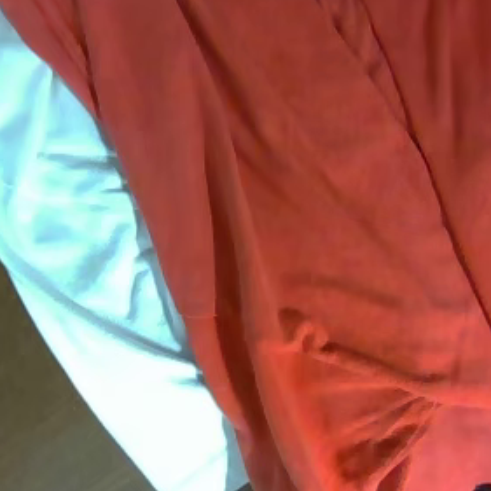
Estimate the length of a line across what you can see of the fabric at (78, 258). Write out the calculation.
Real size ~ 6.9 cm
Edges: (19, 293), (141, 222)
Size in pixels = sqrt((141 - 19)**2 + (293 - 222)**2) = 141 px
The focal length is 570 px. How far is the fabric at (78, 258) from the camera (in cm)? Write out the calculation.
Depth = focal length * real size / size in pixels = 570 * 6.9 / 141 = 27.9 cm
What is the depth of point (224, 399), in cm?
27.4
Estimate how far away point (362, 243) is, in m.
0.26
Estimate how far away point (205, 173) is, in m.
0.25
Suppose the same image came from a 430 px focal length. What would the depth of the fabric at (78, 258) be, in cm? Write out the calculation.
Depth = focal length * real size / size in pixels = 430 * 6.9 / 141 = 21.0 cm
